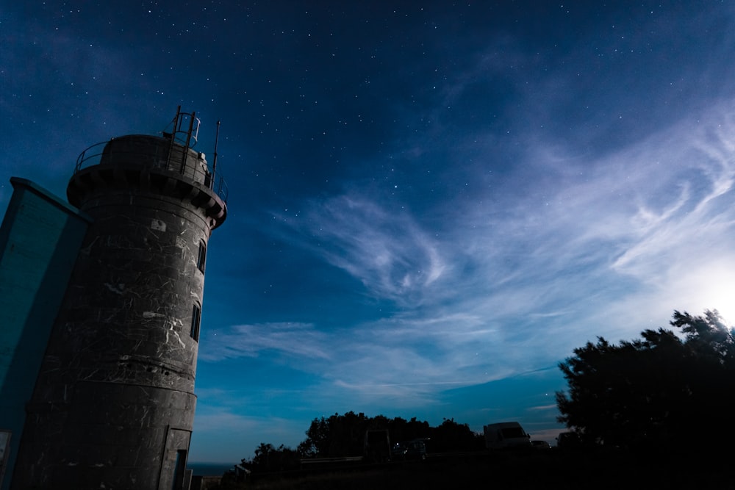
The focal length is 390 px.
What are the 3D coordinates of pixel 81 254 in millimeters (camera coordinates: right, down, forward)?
(-10593, 354, 14406)

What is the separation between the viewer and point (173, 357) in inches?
564

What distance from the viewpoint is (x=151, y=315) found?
14211 millimetres

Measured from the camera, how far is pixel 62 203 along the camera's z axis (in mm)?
14023

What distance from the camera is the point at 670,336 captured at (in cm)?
1936

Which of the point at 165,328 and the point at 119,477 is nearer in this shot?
the point at 119,477

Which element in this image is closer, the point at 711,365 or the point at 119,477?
the point at 119,477

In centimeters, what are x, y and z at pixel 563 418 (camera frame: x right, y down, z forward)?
(915, 810, 1819)

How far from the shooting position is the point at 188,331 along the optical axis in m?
15.3

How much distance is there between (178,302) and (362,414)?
45.9 meters

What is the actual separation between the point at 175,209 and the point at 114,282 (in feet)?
12.1

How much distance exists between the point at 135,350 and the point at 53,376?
238 centimetres

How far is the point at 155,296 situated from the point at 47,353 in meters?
3.56

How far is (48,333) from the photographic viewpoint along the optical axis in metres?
13.1

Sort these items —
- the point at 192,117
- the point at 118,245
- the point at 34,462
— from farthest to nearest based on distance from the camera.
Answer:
the point at 192,117, the point at 118,245, the point at 34,462

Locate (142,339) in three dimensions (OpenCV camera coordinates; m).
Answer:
(-7.95, 3.34, 13.73)

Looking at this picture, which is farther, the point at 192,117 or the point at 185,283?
the point at 192,117

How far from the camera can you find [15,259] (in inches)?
478

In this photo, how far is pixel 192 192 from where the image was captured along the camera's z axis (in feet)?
54.0

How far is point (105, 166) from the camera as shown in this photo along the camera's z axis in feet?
49.9

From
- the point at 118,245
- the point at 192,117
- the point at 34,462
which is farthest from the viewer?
the point at 192,117

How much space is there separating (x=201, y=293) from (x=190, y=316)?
59.0 inches

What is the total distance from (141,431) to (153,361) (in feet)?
7.27
